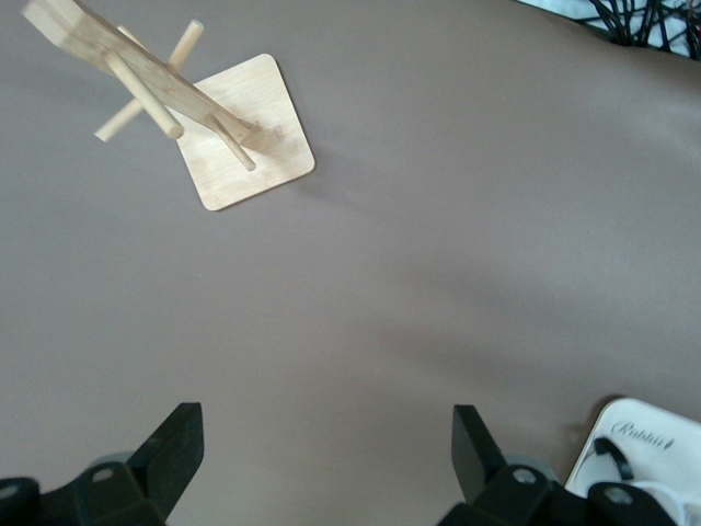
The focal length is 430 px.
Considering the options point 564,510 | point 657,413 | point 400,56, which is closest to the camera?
point 564,510

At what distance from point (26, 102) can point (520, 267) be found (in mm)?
709

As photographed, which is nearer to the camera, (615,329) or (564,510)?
(564,510)

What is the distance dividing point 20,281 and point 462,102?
66.4 cm

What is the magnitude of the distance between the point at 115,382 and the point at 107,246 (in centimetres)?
19.9

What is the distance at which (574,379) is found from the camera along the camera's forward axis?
590 mm

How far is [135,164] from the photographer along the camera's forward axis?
57.8cm

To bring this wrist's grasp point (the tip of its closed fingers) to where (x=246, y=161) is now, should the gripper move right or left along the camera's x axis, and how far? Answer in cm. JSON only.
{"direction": "left", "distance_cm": 10.0}

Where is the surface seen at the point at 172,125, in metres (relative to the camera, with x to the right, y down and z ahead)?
(-0.103, -0.081, 0.240)

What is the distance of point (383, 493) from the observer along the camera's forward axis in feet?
2.025

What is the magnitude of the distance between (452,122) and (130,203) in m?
0.452

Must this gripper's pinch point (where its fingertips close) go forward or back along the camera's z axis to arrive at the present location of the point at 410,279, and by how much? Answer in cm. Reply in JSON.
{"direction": "forward", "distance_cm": 41.8}

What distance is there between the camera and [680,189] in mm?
557

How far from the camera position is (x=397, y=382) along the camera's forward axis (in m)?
0.599

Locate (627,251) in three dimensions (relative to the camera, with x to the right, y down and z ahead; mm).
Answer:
(369, -22, 569)

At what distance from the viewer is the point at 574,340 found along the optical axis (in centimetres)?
58.4

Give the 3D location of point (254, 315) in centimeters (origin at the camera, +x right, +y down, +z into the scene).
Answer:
(-13.9, 6.6, 59.5)

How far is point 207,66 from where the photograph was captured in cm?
56.0

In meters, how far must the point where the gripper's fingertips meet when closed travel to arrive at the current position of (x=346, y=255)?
0.425

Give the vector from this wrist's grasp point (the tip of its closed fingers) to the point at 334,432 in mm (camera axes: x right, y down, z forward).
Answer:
(-18, 175, 445)

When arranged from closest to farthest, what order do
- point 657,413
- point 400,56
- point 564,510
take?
1. point 564,510
2. point 400,56
3. point 657,413

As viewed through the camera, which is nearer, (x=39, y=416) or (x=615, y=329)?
(x=615, y=329)

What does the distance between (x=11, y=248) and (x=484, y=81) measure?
2.268 ft

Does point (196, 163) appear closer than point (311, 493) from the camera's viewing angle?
Yes

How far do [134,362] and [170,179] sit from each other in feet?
0.876

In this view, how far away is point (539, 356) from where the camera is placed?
1.931 feet

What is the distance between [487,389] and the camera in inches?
23.46
